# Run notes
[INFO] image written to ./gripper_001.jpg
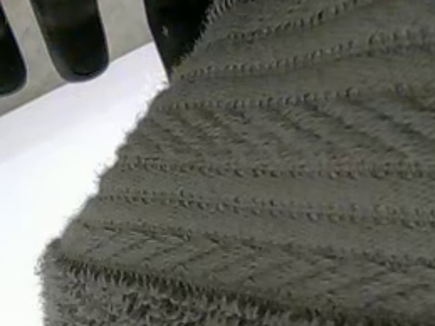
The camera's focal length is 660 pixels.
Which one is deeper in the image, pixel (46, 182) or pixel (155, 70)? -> pixel (155, 70)
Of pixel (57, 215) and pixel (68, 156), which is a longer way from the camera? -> pixel (68, 156)
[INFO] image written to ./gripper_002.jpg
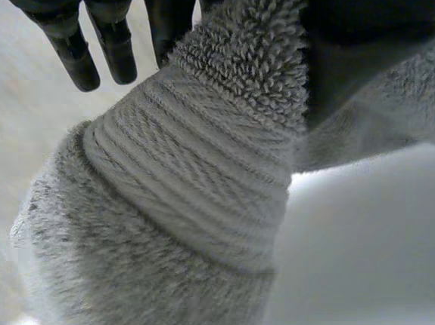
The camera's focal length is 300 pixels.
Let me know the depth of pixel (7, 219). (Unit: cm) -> 56.6 cm
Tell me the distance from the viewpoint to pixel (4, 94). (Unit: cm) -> 55.9 cm
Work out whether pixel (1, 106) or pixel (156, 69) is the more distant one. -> pixel (156, 69)
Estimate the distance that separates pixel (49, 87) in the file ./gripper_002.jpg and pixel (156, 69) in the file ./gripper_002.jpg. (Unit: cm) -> 22.4 cm
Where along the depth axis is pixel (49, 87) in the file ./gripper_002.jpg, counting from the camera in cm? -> 58.9 cm
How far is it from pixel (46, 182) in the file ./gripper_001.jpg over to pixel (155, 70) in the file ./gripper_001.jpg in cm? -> 25.3 cm
